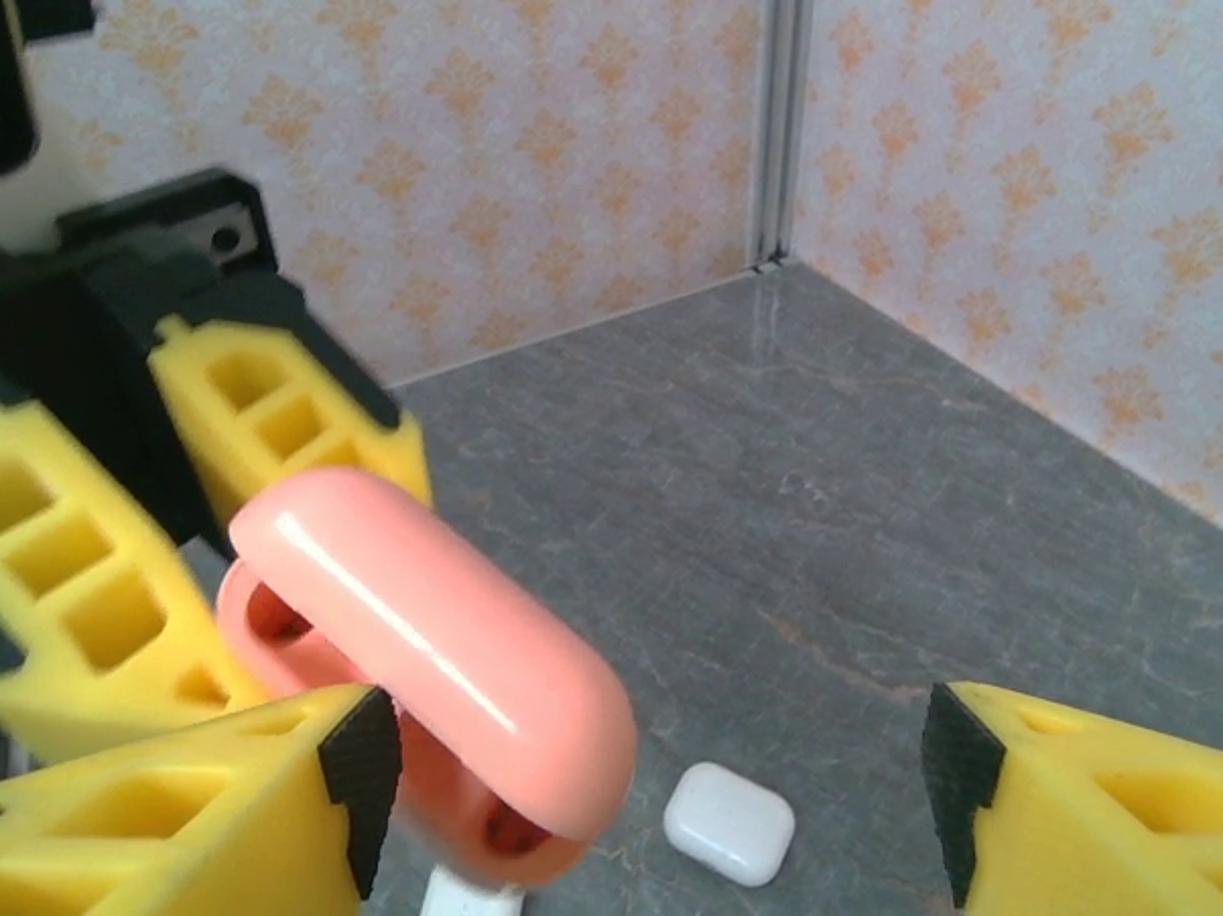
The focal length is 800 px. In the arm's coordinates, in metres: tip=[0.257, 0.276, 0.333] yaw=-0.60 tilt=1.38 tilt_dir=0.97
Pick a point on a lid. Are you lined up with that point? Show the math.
Lid: at (437, 632)
Spot straight below the gripper: (661, 750)
Offset right in the image ≈ -0.026 m
Offset up in the image ≈ 0.006 m
Image right, in the arm's axes = (cos(yaw), sin(yaw)) = (cos(-0.60), sin(-0.60)) = (0.825, -0.565)
Image up, in the arm's axes = (-sin(yaw), cos(yaw)) = (0.565, 0.825)
Move = offset right × image right + offset up × image up = -0.026 × (0.825, -0.565) + 0.006 × (0.565, 0.825) = (-0.018, 0.020) m
Goal = tip + move = (0.257, 0.276) + (-0.018, 0.020) = (0.239, 0.296) m
Distance to move = √((-0.018)² + 0.020²) = 0.027 m
Lined up (within 0.02 m)? 0.027 ≥ 0.02, so no
